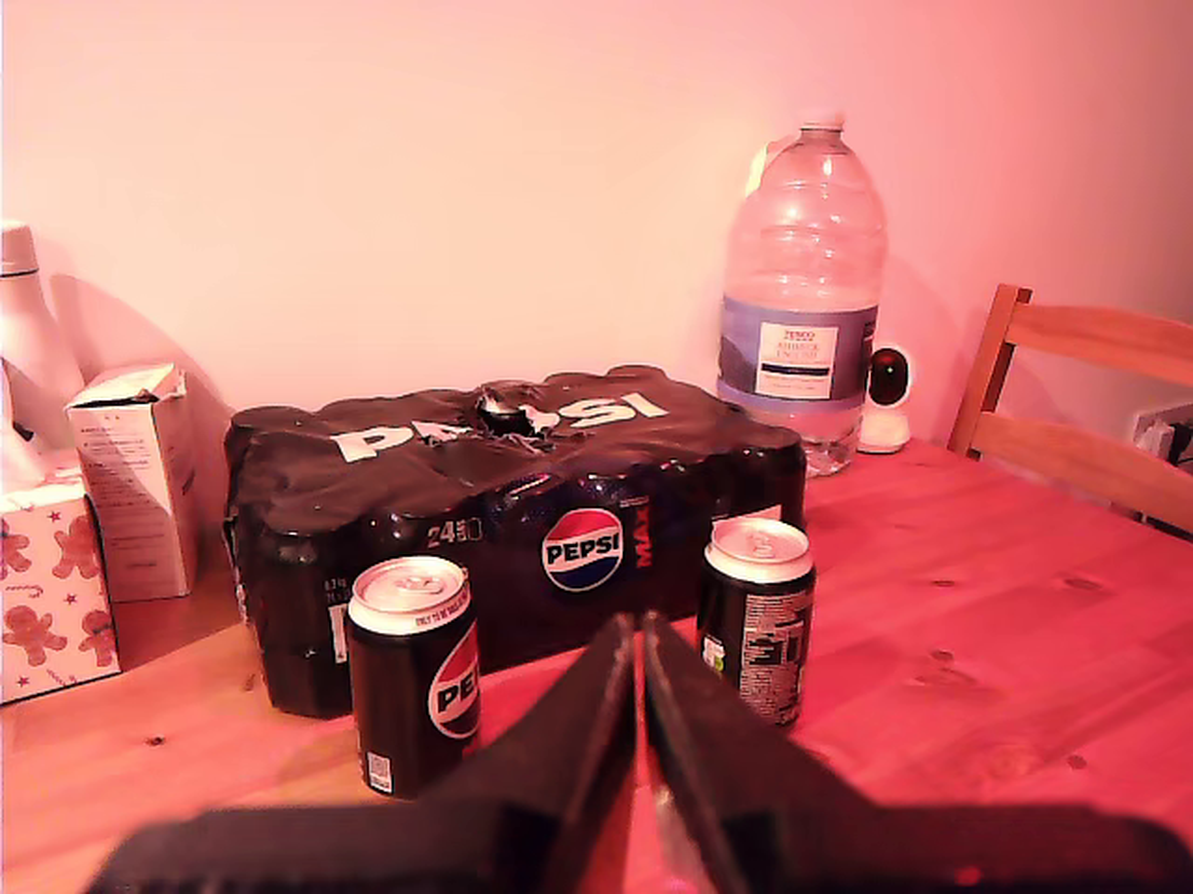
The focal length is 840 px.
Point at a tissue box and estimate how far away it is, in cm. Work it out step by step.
Location: (60, 637)
Edge pixels: (25, 491), (61, 686)
Span in pixels = √((61 - 25)² + (686 - 491)²) = 198 px
Physical span ≈ 12.0 cm
Distance = focal length × physical span / span in pixels = 840 × 12.0 / 198 = 50.9 cm
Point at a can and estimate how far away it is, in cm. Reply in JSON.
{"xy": [412, 619], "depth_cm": 37.5}
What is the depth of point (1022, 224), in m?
0.931
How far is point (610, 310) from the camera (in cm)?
77.1
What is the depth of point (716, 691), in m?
0.103
